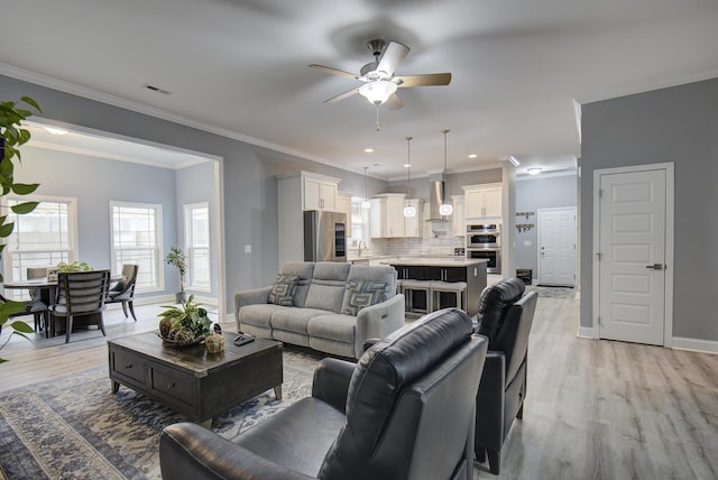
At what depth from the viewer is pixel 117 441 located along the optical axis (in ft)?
7.38

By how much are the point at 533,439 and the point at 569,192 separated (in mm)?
8185

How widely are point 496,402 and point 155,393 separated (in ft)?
7.39

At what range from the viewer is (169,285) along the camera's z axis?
24.3 ft

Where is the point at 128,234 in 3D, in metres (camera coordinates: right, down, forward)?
(-4.42, -0.10, 6.85)

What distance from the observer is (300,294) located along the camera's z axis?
4.33 metres

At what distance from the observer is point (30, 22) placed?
2662 millimetres

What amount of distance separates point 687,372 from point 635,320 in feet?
2.98

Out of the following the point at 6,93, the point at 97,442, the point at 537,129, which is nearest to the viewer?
the point at 97,442

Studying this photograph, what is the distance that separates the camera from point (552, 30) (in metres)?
2.82

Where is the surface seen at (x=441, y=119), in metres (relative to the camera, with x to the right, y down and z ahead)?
(1.12, -1.64, 4.86)

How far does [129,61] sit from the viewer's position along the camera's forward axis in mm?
3230

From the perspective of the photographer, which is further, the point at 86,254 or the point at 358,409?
the point at 86,254

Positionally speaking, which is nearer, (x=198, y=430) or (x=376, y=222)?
(x=198, y=430)

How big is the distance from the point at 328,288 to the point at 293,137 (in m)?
2.73

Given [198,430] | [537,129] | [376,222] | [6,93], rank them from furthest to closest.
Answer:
[376,222] > [537,129] > [6,93] > [198,430]

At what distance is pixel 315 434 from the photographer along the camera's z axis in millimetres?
1532

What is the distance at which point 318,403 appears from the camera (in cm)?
180

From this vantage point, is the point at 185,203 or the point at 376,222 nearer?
the point at 185,203

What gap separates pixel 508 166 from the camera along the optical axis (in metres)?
7.14

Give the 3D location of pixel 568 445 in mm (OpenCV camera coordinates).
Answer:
(1271, 1251, 2172)

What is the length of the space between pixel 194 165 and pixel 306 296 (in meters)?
4.45

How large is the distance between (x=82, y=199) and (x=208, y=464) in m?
6.73
